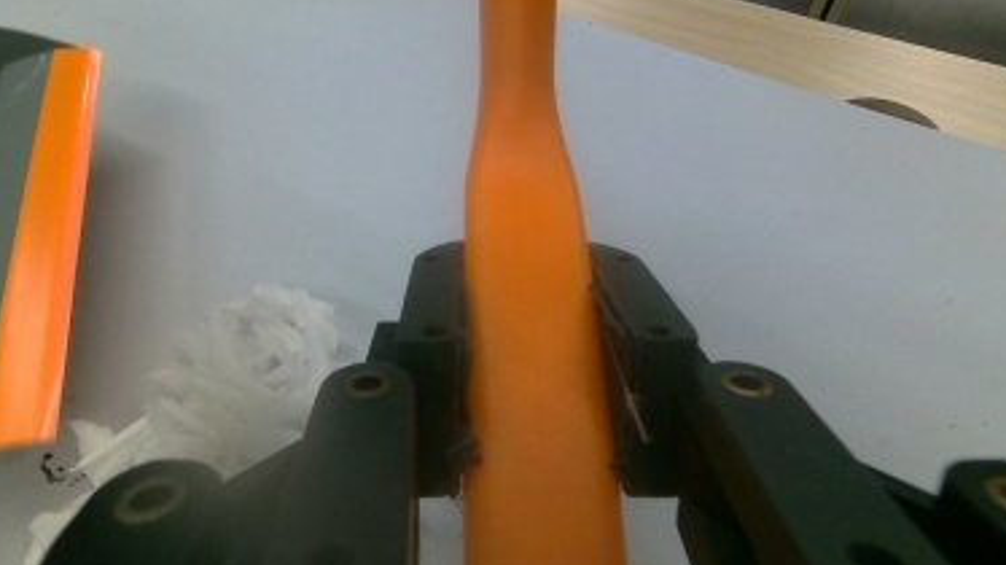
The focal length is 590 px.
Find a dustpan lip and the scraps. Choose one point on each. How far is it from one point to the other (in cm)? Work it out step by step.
Dustpan lip: pixel (36, 246), depth ≈ 18.5 cm
Scraps: pixel (238, 367), depth ≈ 19.5 cm
Difference across the image ≈ 7.3 cm
Depth difference = 19.5 - 18.5 = 1.0 cm
Straight-line distance = √(difference across the image² + depth difference²) = √(7.3² + 1.0²) = 7.4 cm
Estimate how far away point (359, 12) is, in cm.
33.3
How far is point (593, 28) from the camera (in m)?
0.31
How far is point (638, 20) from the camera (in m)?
0.35
